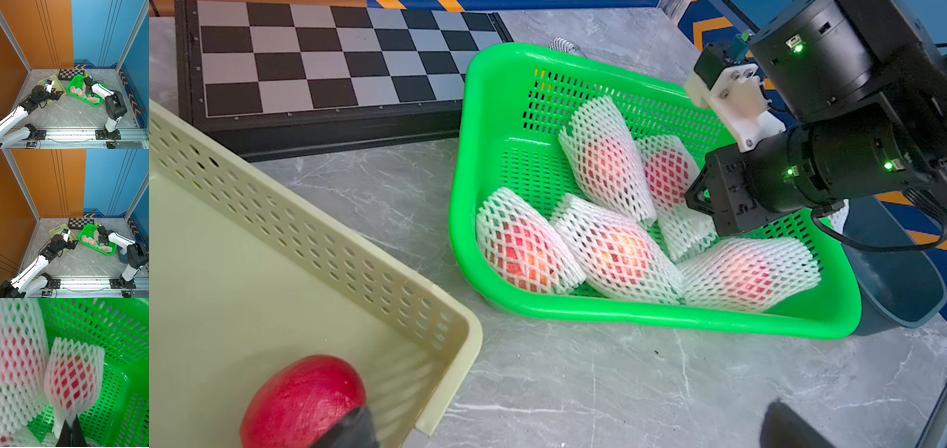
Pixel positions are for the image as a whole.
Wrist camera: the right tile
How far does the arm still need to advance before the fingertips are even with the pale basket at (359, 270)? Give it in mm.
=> 156 mm
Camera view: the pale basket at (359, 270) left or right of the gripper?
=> Left
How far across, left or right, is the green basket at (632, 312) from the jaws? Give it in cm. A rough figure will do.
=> 4 cm to the right
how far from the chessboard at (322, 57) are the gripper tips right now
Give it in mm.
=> 411 mm
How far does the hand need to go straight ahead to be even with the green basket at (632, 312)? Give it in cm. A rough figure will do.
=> 14 cm
